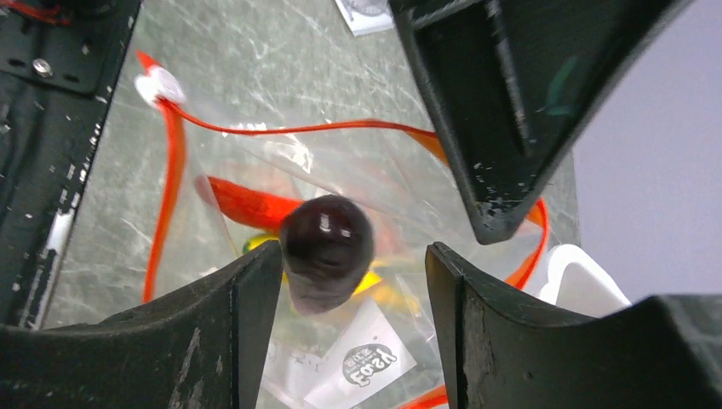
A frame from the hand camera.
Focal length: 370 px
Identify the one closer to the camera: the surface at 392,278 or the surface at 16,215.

That's the surface at 16,215.

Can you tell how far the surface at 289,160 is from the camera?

I'd estimate 0.406 metres.

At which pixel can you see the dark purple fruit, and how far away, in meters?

328,247, 0.165 metres

